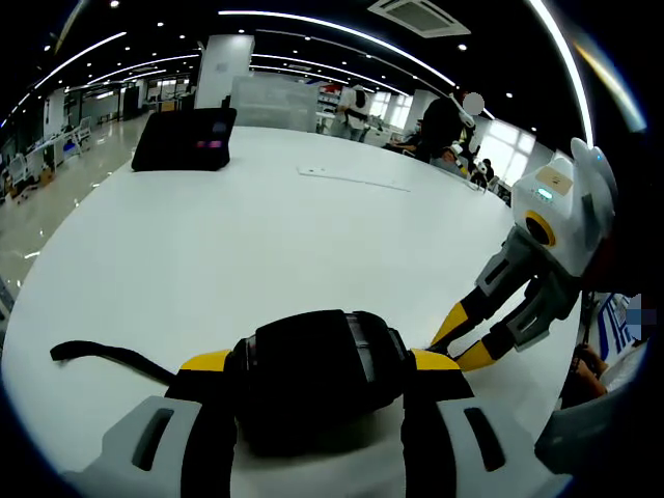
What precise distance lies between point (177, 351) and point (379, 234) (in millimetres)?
292

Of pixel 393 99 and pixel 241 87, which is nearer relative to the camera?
pixel 241 87

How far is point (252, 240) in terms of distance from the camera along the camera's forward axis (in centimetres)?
24.4

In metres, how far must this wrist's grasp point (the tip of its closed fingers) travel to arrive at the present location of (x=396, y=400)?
0.076

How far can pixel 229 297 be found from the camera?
17.6cm

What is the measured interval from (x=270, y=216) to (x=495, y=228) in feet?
2.352

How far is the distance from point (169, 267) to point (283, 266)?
121mm

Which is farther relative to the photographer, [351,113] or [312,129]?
[351,113]

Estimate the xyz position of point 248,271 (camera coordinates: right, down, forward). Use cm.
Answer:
(-7.8, 1.7, 20.6)

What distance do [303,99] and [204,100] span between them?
157.60 inches

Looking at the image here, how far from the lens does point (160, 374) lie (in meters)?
0.099

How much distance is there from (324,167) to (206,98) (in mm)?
4629

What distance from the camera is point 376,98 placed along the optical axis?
17.984 ft

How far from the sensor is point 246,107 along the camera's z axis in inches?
32.72

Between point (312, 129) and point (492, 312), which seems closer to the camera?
point (492, 312)

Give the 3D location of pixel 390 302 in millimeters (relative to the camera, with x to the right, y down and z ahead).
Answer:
(66, 51, 220)

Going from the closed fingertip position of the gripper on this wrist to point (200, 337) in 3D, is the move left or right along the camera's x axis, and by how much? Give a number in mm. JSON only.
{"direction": "left", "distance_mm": 101}

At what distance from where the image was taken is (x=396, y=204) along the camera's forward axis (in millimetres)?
444

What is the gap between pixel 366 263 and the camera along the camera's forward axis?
10.29 inches

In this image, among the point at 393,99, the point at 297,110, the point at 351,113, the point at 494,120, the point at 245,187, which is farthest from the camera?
the point at 393,99

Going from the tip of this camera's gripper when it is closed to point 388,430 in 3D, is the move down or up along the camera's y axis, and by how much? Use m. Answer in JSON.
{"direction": "down", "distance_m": 0.069}

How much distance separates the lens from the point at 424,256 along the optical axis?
30.9 cm

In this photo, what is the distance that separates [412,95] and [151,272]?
24.766 ft

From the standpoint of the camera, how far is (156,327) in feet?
0.425

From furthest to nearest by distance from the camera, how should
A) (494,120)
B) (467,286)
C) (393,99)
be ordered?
(393,99), (494,120), (467,286)

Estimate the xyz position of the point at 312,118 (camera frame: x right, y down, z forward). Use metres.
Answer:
(-0.079, -0.703, 0.992)

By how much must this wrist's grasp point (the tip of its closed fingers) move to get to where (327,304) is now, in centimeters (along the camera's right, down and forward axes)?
(-0.4, -1.2, 8.3)
